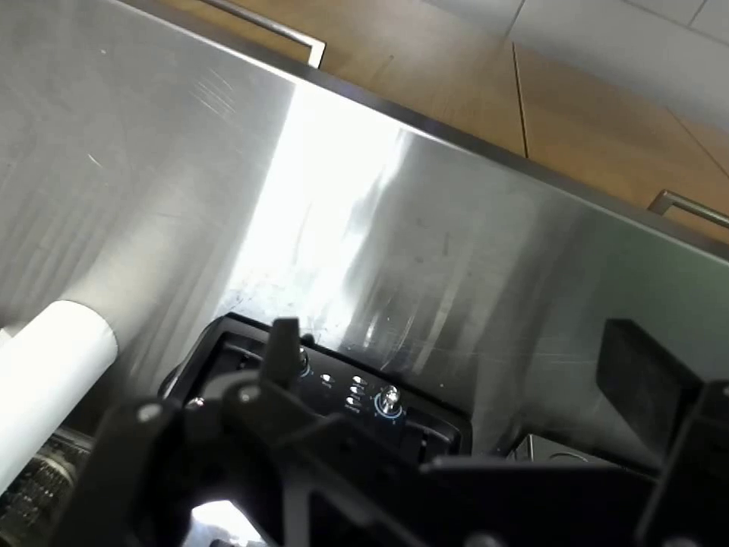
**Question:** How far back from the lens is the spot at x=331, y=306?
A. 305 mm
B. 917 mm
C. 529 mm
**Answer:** C

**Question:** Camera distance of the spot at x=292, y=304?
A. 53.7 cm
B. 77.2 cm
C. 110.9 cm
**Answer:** A

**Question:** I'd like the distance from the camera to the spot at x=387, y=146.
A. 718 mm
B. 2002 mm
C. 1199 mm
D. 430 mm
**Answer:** D

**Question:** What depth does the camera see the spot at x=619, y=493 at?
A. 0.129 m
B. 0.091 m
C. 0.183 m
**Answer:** B

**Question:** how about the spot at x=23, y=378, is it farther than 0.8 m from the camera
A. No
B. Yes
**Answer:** A

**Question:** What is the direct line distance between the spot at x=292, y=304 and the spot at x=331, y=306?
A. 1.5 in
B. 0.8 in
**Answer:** A

